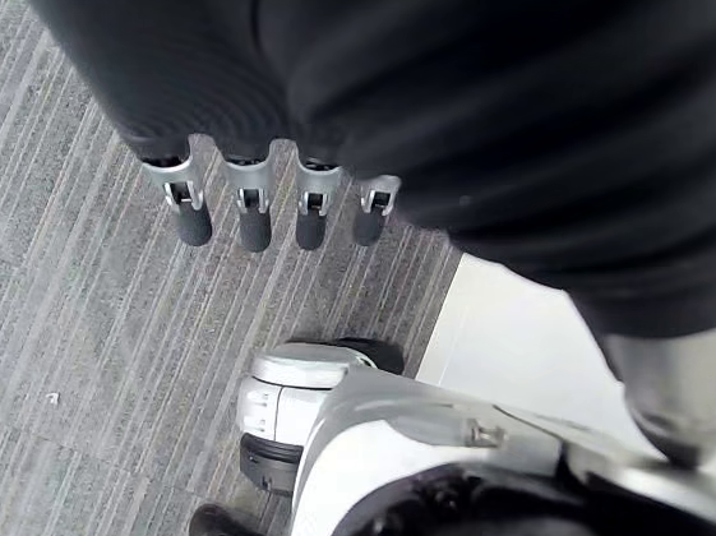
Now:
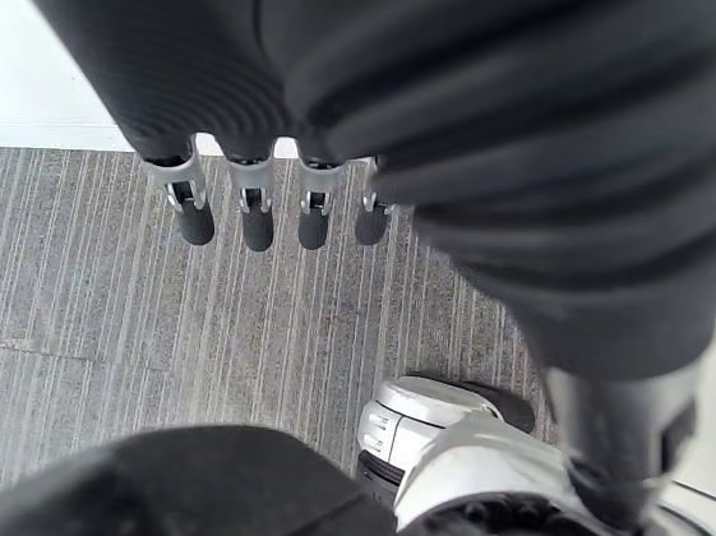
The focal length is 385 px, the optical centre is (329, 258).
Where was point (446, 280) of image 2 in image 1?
[346, 250]
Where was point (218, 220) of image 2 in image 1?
hidden
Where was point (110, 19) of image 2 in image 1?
on the gripper
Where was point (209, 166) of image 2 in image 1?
hidden
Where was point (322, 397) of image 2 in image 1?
[189, 334]
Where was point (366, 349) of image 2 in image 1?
[249, 298]
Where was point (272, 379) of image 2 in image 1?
[140, 304]
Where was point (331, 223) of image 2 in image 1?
hidden
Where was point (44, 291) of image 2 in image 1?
out of view
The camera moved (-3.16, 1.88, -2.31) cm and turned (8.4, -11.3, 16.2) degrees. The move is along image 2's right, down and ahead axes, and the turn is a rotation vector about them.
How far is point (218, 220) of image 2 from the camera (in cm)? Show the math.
In image 1: hidden, so can't triangulate
Depth by eye: about 65.6 cm
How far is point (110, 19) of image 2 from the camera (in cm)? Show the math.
In image 1: it moves with the camera, so can't triangulate
Depth by eye: about 5.8 cm
